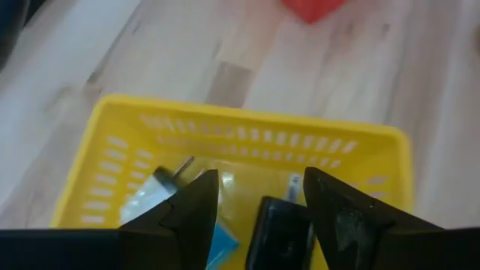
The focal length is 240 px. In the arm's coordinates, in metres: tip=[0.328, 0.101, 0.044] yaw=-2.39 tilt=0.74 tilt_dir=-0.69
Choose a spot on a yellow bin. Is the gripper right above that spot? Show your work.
Yellow bin: pixel (260, 146)
Going straight down, the gripper lands at: (267, 196)
Gap right in the image ≈ -0.002 m
Gap up in the image ≈ 0.025 m
Image right, in the arm's axes = (cos(yaw), sin(yaw)) = (cos(-2.39), sin(-2.39)) = (-0.731, -0.683)
Image up, in the arm's axes = (-sin(yaw), cos(yaw)) = (0.683, -0.731)
Move = gap right × image right + gap up × image up = -0.002 × (-0.731, -0.683) + 0.025 × (0.683, -0.731) = (0.019, -0.017) m
New position = tip + move = (0.328, 0.101) + (0.019, -0.017) = (0.347, 0.084) m
Distance to move = √(0.019² + (-0.017)²) = 0.025 m
Lined up (within 0.02 m)? 0.025 ≥ 0.02, so no
